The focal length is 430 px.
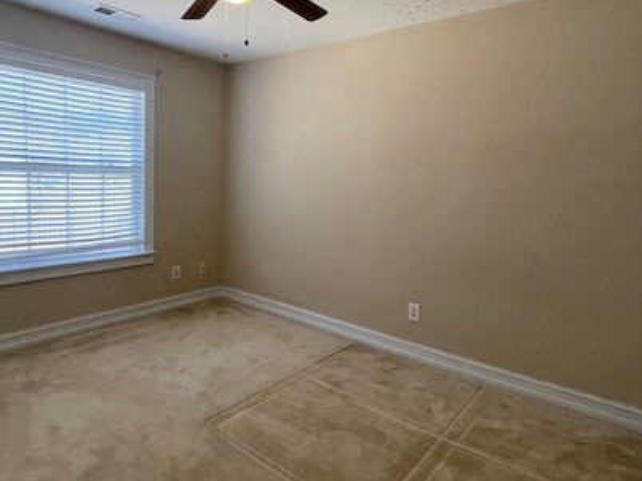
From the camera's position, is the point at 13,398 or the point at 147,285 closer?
the point at 13,398

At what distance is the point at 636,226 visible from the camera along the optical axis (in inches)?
89.6

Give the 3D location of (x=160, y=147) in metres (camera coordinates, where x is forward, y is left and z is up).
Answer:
(3.69, 1.44, 0.84)

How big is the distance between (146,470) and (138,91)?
113 inches

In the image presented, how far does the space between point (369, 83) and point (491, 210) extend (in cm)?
128

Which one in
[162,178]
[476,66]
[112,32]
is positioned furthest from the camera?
[162,178]

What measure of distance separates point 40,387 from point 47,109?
1898 millimetres

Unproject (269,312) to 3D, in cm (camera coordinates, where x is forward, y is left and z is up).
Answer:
(400, 49, -65)

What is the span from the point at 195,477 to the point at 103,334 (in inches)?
74.2

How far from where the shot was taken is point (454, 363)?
2.97m

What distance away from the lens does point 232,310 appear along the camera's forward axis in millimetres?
4015

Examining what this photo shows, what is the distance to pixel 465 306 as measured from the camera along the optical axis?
2.90m

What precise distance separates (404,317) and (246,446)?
5.02ft

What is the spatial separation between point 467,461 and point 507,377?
878mm

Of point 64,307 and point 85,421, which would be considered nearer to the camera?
point 85,421

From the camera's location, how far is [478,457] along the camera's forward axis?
208 centimetres

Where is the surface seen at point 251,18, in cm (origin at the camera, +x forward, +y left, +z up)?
(279, 48, 152)

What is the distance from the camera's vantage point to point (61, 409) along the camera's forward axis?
229cm

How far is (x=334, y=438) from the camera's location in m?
2.17

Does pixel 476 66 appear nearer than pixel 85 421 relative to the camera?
No

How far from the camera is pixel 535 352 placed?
8.71 ft

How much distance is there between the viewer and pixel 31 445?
1990 millimetres

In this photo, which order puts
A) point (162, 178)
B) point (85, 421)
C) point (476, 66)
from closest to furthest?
point (85, 421) < point (476, 66) < point (162, 178)
